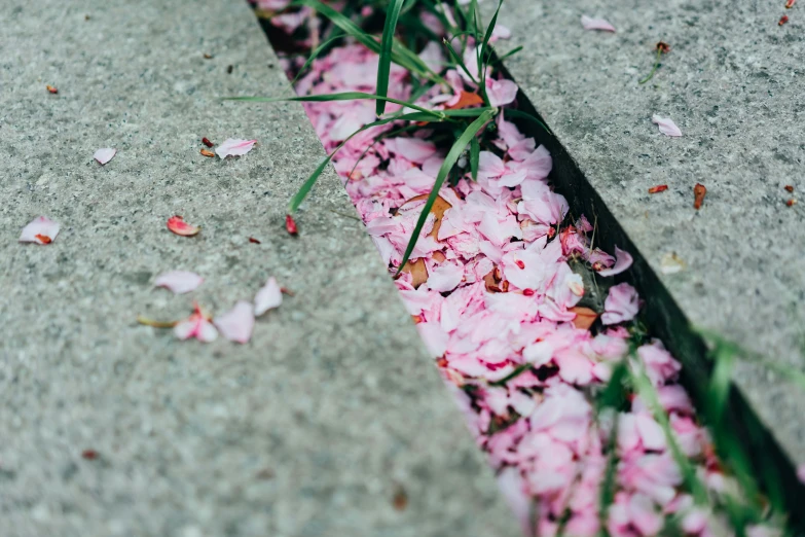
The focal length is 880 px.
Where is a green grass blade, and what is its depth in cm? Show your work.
Position in the image: (337, 98)
Opposite edges: (224, 98), (444, 114)
Size in pixels = sqrt((444 - 224)^2 + (114 - 98)^2) = 221 px
True size: about 7.7 cm
Distance = focal length * true size / size in pixels = 880 * 7.7 / 221 = 30.7 cm
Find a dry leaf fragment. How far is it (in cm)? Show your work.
Position in the image: (434, 210)
Opposite edges: (414, 195), (441, 219)
Size in pixels = sqrt((441 - 414)^2 + (219 - 195)^2) = 36 px
True size: about 1.3 cm
Distance = focal length * true size / size in pixels = 880 * 1.3 / 36 = 31.8 cm
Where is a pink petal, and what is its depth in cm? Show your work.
Position in the image: (179, 281)
Opposite edges: (154, 281), (203, 281)
Size in pixels = 203 - 154 = 49 px
True size: about 1.5 cm
Distance = focal length * true size / size in pixels = 880 * 1.5 / 49 = 26.9 cm
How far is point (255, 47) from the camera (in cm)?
35.5
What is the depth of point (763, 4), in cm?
34.7
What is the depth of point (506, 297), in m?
0.30
